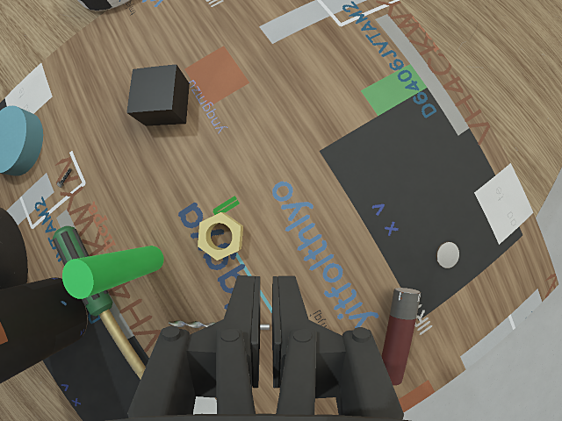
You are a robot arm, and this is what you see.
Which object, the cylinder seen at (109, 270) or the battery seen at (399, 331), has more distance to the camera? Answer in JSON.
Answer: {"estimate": "battery"}
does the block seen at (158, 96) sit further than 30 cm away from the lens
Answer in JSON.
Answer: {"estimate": false}
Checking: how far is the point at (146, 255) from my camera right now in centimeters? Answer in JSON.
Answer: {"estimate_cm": 18}
